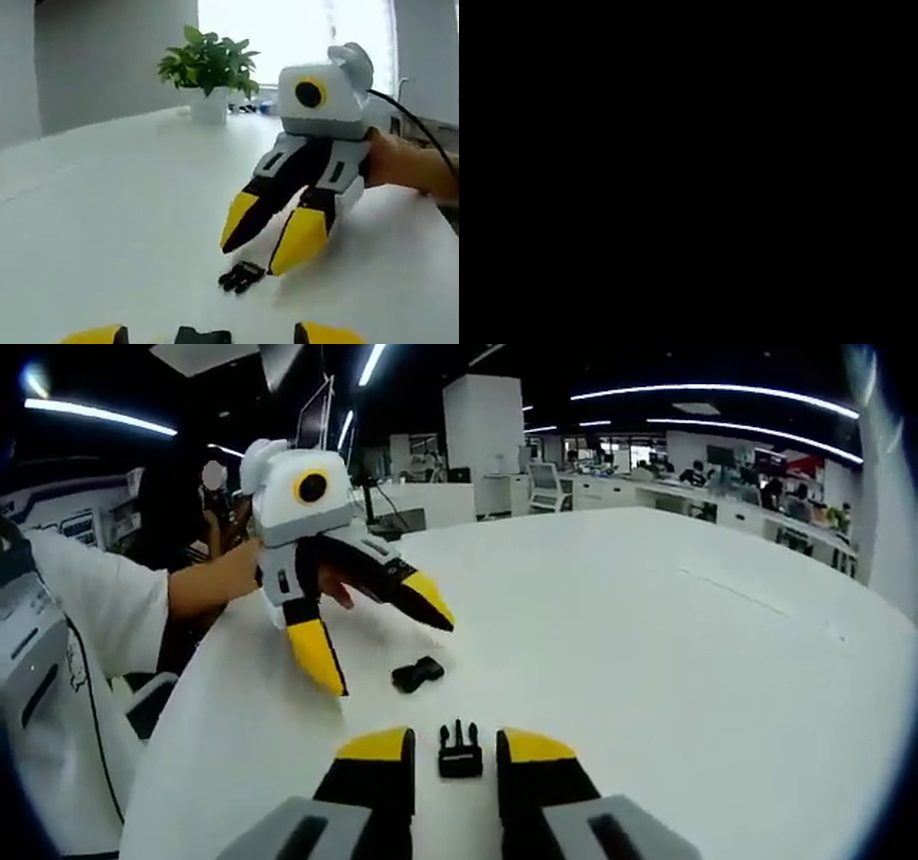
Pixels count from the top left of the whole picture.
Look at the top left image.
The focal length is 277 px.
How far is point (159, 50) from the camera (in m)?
2.44
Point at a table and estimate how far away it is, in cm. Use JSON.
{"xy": [8, 265], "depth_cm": 20.3}
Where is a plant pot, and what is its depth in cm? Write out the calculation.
Position in the image: (209, 107)
Endpoints: (189, 106), (226, 106)
Size in the image = 226 - 189 = 37 px
Real size ~ 13.2 cm
Distance = focal length * real size / size in the image = 277 * 13.2 / 37 = 98.8 cm
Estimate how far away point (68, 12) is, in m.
2.67
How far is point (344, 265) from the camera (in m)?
0.19
